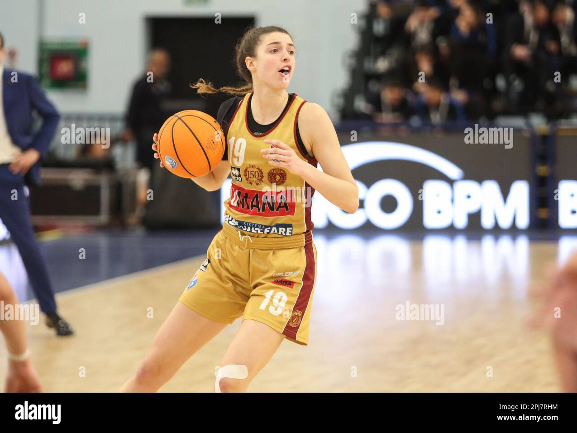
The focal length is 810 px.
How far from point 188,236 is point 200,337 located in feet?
28.7

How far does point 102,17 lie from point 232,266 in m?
16.2

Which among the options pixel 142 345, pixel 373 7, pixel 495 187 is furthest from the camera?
pixel 373 7

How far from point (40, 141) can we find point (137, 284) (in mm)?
2278

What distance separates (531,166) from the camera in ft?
38.9

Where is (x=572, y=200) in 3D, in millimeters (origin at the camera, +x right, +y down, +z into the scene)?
(4059, -230, 11635)

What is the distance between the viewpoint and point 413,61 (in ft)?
44.0

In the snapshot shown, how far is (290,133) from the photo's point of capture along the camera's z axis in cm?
300

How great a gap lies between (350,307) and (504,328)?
52.2 inches

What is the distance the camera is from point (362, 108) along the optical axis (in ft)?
44.4

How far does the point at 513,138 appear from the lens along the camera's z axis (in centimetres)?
1202

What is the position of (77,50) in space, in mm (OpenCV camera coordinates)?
(-4659, -3664, 17941)

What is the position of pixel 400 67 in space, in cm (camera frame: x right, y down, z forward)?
(187, -249, 1357)

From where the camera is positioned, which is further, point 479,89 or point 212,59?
point 212,59

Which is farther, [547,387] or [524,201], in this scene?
[524,201]

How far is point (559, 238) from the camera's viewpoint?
1098 centimetres

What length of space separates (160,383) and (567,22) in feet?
40.8

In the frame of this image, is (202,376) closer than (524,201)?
Yes

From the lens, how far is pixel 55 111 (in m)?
5.81

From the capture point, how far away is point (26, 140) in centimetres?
563

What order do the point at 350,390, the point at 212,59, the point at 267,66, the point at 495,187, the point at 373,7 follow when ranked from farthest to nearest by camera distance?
the point at 212,59 → the point at 373,7 → the point at 495,187 → the point at 350,390 → the point at 267,66

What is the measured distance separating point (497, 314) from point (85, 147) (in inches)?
378
